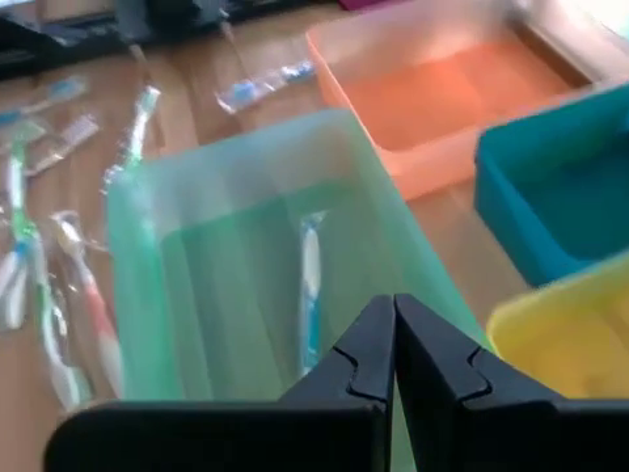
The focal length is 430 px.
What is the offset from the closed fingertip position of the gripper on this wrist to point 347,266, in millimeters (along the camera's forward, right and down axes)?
(215, 4, 5)

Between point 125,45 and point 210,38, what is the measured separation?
0.10 m

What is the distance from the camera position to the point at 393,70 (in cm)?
44.5

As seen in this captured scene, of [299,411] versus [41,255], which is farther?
[41,255]

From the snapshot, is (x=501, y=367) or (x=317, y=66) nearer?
(x=501, y=367)

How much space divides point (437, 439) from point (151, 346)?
0.26m

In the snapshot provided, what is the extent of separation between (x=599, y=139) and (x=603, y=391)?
0.711ft

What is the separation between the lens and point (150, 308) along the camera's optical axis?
0.31 meters

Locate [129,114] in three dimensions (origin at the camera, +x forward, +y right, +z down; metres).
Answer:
(0.451, -0.186, -0.123)

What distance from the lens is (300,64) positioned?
46.6 cm

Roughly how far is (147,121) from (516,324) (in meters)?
0.39

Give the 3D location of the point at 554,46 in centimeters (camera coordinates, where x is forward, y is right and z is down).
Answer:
(41.3, 24.8, -19.6)

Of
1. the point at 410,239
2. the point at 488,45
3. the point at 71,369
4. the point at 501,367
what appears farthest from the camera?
the point at 488,45

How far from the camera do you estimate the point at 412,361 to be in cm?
8.0

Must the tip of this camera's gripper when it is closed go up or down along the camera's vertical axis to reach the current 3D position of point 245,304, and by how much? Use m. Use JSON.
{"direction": "down", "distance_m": 0.031}

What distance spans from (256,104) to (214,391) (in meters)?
0.28

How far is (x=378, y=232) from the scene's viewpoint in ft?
1.10

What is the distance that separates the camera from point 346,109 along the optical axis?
329 millimetres

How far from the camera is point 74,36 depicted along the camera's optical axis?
505mm

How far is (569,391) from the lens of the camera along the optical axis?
9.93 inches

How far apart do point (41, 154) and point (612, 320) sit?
50.5 cm

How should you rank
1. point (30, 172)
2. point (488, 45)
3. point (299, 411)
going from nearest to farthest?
point (299, 411) < point (30, 172) < point (488, 45)

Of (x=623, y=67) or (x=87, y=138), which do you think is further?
(x=87, y=138)

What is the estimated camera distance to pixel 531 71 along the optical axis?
0.42 metres

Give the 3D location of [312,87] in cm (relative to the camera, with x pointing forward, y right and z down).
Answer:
(44.6, -0.1, -15.5)

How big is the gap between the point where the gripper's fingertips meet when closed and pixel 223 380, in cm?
21.1

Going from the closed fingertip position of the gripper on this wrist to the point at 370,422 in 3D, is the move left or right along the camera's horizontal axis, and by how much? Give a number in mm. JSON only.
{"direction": "left", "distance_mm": 17}
